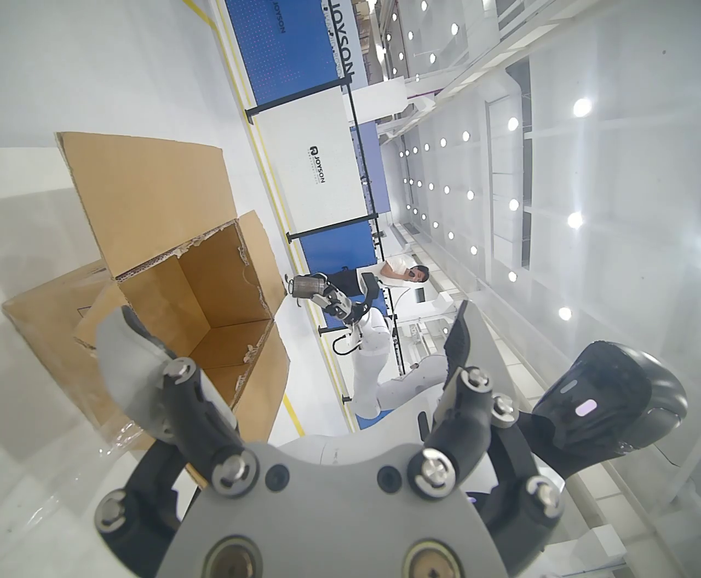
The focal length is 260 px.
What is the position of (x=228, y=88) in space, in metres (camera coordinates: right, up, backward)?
(-1.006, 1.923, -2.368)

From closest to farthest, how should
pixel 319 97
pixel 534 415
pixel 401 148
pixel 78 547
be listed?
pixel 78 547 < pixel 534 415 < pixel 319 97 < pixel 401 148

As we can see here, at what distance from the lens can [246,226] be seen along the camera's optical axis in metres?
0.517

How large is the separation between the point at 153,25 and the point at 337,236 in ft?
7.568

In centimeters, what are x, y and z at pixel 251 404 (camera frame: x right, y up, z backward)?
(-13.4, -17.6, -41.4)

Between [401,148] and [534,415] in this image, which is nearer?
[534,415]

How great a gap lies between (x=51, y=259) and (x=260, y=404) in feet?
1.160

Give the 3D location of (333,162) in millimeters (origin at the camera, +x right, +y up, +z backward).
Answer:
(-22, 1417, -2821)

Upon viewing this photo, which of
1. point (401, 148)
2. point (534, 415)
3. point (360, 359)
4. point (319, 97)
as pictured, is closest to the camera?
point (534, 415)

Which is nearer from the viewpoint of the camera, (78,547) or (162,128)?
(78,547)

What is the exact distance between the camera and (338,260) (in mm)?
3344

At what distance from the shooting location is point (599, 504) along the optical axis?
3363 millimetres

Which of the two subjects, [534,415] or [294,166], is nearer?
[534,415]

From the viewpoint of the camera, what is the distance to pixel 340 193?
9.768 feet

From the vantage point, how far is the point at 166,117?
57.37 inches

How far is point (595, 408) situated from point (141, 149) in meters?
0.749

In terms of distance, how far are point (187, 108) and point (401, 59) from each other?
8.118m

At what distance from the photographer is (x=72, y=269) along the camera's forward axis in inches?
12.87

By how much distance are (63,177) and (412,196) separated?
30.688 ft

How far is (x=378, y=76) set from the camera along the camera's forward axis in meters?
7.056

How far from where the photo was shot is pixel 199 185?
0.363m

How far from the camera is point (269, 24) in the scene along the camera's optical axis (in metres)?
2.317

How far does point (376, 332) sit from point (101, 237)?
60.8 centimetres
